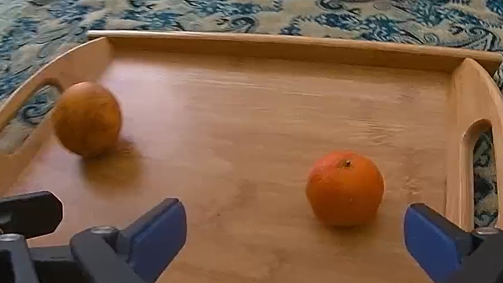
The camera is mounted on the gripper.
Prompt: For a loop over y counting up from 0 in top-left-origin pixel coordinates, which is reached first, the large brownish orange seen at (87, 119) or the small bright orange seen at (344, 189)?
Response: the large brownish orange

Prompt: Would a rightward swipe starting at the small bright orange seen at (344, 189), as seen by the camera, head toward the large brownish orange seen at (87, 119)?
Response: no

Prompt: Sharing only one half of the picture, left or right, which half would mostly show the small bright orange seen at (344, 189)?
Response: right

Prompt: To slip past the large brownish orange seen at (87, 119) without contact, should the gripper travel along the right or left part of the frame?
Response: right

